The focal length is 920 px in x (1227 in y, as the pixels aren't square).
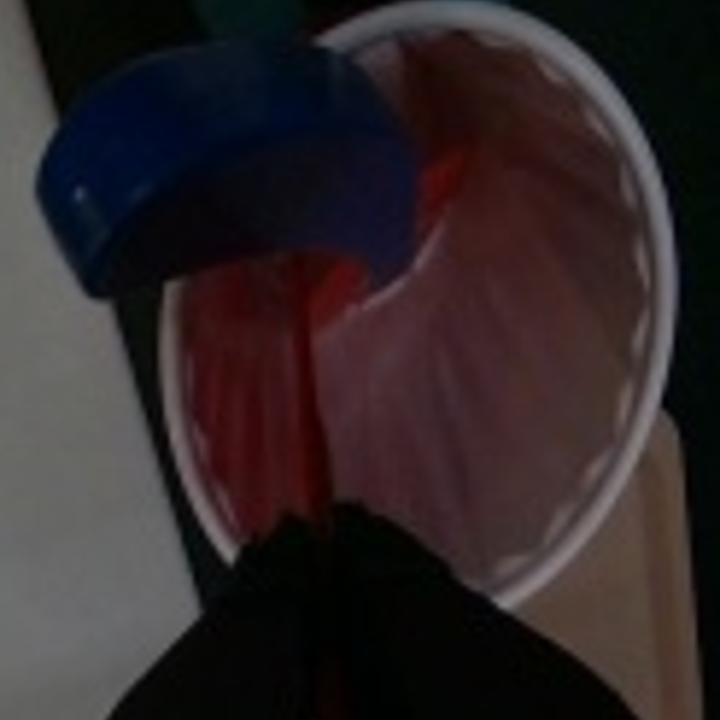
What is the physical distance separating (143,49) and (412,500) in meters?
0.12

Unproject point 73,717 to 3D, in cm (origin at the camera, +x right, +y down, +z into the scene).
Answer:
(-10.8, 10.1, 33.1)

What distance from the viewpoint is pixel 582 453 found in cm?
21.1

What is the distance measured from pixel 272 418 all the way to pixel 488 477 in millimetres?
56

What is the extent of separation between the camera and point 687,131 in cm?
30.3

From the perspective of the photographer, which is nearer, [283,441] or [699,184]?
[283,441]

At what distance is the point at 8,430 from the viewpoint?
29.2cm

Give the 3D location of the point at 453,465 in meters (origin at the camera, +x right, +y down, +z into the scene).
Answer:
(0.024, 0.020, 0.235)

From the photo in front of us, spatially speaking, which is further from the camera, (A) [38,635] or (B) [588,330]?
(A) [38,635]

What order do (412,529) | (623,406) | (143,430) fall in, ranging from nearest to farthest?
1. (623,406)
2. (412,529)
3. (143,430)

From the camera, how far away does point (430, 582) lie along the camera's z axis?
0.11m

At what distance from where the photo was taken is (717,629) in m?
0.37

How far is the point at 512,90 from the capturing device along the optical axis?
20.5 cm

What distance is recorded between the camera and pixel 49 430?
294 mm

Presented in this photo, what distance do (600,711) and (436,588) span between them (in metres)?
0.03

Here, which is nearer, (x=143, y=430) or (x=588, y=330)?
(x=588, y=330)

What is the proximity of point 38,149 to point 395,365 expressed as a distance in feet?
0.38

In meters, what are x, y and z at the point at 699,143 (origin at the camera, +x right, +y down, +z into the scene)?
(0.108, -0.051, 0.306)

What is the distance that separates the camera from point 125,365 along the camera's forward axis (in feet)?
0.96

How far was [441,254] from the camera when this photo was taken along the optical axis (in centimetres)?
25.9

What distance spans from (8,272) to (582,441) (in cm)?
17.5

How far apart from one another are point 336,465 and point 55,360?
0.345 ft

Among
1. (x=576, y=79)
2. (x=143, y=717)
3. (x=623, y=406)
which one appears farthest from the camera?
(x=623, y=406)
